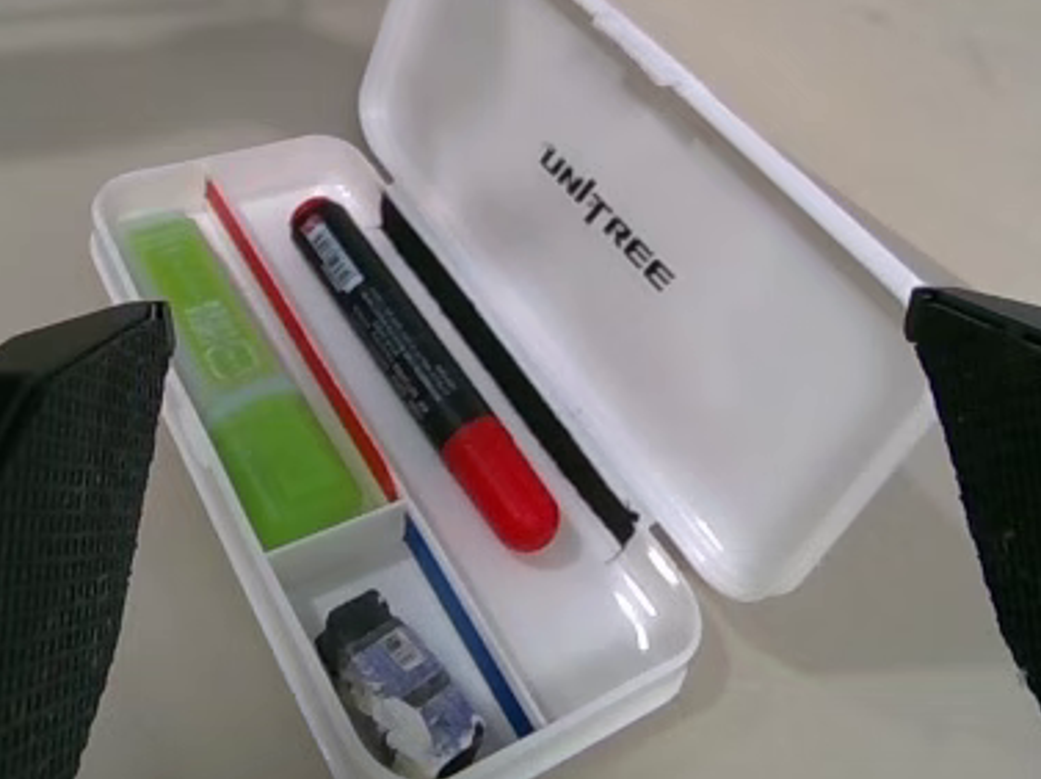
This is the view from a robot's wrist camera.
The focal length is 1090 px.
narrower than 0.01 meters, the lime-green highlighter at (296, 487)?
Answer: no
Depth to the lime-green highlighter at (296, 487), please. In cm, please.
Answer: around 25.4 centimeters
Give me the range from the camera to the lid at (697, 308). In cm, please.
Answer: around 24.9 centimeters
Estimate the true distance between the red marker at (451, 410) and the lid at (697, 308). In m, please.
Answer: around 0.067 meters
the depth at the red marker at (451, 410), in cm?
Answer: around 27.3 centimeters
